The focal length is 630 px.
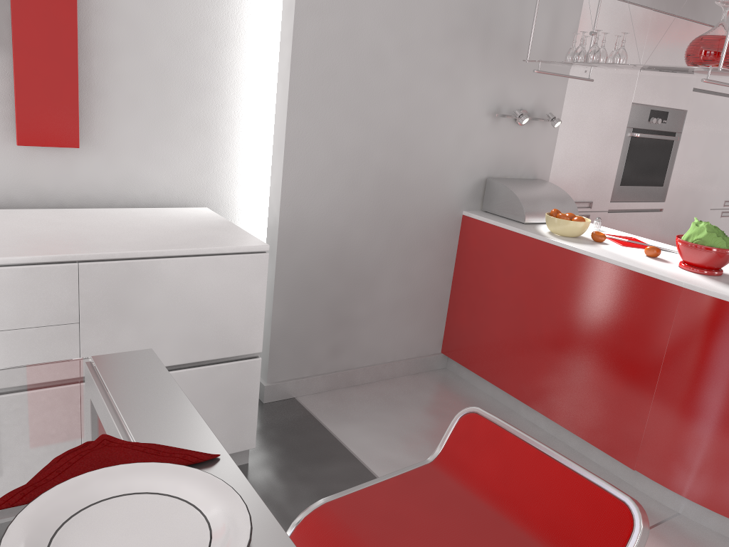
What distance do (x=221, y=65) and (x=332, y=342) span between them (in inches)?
52.3

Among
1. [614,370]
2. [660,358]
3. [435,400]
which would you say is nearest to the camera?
[660,358]

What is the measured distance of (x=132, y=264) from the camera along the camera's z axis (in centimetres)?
190

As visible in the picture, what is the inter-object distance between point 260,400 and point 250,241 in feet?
3.36

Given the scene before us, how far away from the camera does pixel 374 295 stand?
308 cm

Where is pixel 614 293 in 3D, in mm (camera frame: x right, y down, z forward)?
(1004, 81, 2534)

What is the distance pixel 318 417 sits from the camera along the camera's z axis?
2.82m

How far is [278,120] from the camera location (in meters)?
2.61

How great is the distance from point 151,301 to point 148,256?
0.49ft

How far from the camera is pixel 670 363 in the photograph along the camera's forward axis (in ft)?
7.74

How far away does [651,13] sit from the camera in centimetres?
359

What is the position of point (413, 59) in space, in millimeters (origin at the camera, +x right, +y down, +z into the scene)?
(219, -949, 2800)

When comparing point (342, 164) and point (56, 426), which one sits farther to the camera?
point (342, 164)

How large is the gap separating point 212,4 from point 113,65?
0.45 metres

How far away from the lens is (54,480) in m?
0.65

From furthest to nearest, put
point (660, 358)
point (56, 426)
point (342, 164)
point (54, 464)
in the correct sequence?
1. point (342, 164)
2. point (660, 358)
3. point (56, 426)
4. point (54, 464)

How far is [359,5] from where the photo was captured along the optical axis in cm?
258

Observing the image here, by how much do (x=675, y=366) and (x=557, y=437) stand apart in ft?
2.36

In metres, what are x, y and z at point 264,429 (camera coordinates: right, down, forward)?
(-0.42, 0.66, 2.67)

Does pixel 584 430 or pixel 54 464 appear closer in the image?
pixel 54 464

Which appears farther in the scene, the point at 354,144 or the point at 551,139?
the point at 551,139

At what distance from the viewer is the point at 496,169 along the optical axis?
3279mm

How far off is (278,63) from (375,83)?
0.43 meters
